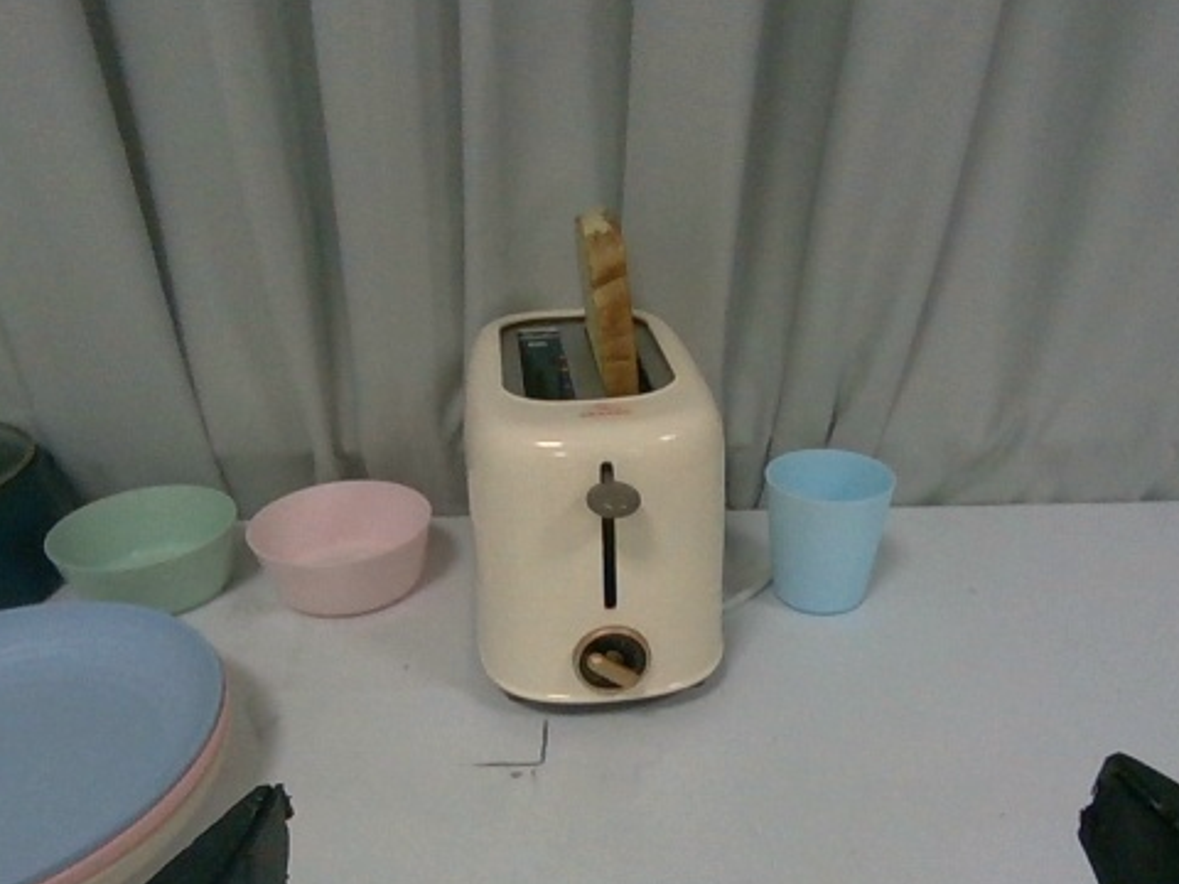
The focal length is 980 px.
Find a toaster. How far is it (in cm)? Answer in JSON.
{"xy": [598, 492], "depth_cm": 43.7}
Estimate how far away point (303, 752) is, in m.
0.50
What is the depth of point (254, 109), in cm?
54.7
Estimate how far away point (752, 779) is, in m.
0.47
